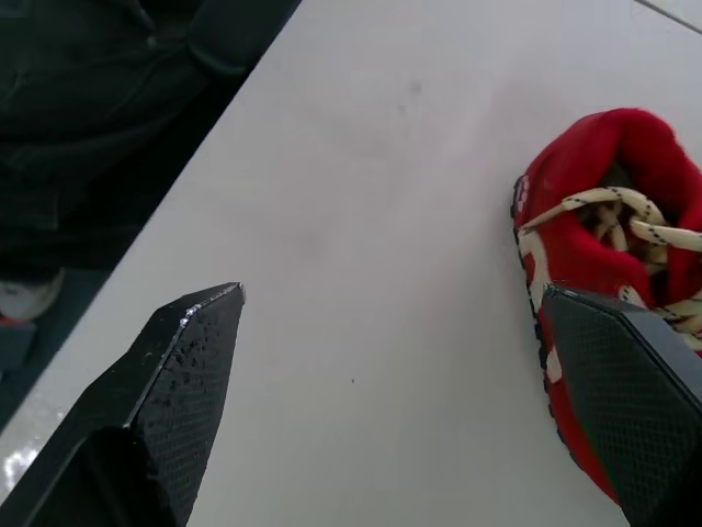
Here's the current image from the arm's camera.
### At what distance from the camera does the loose red shoe near column 597, row 251 appear in millimeters?
158 millimeters

### Measure the straight-line distance from the loose red shoe near column 597, row 251 to point column 555, row 134. [millimeters]
63 millimeters

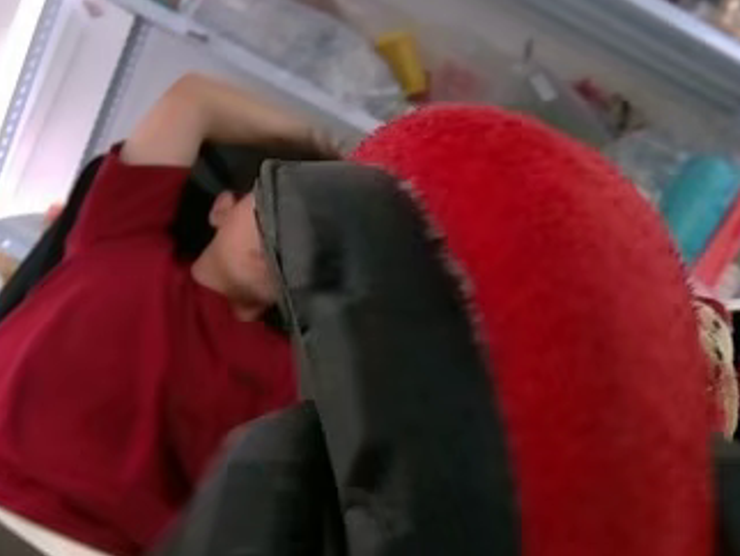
### At what distance from the camera does point column 559, row 527 appear in millimeters?
62 millimeters

### Measure the straight-line distance from point column 559, row 527 to point column 506, row 315. [millimeters]
16 millimeters

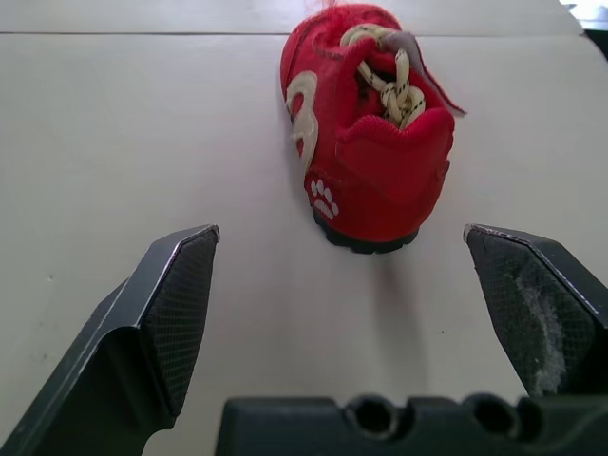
### At what distance from the camera does the red shoe near column 370, row 175 appear in millimeters?
132 millimeters

### Measure the straight-line distance from point column 520, row 347 to the red shoe near column 370, row 175. [millimeters]
73 millimeters

